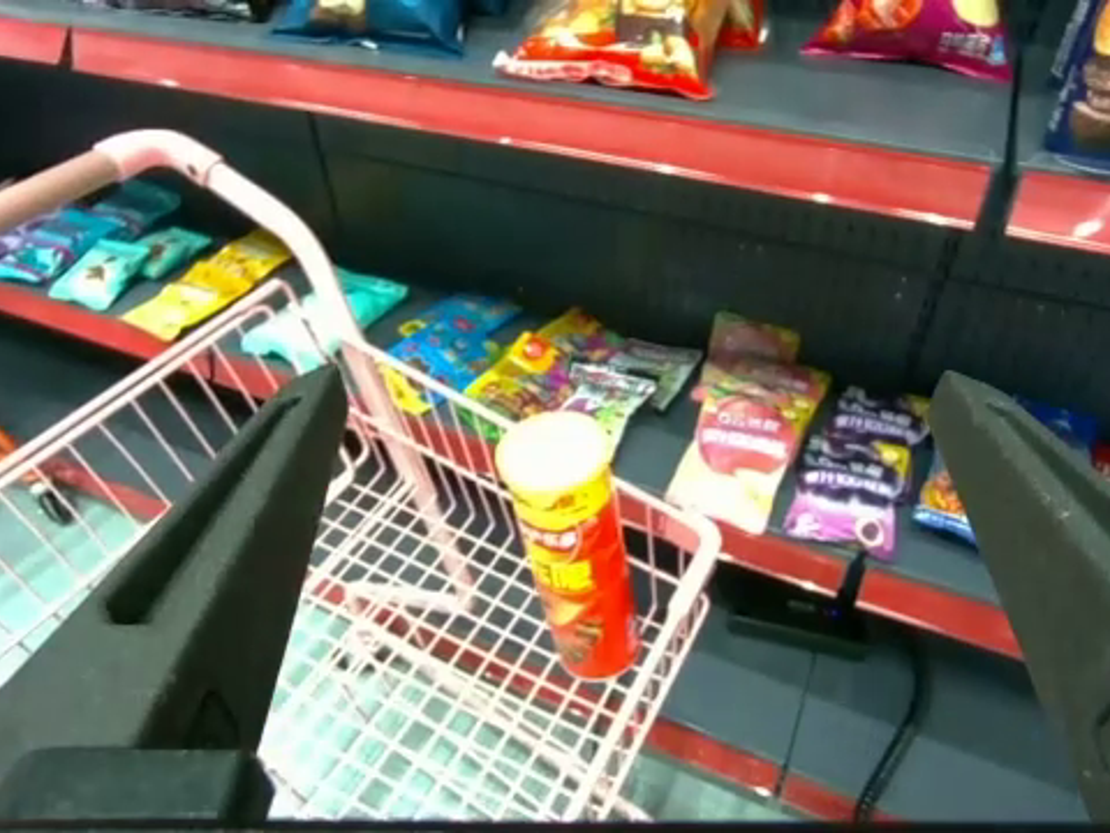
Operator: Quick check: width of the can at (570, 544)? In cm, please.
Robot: 6.4 centimetres.
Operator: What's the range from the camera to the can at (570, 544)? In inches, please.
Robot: 18.3 inches.
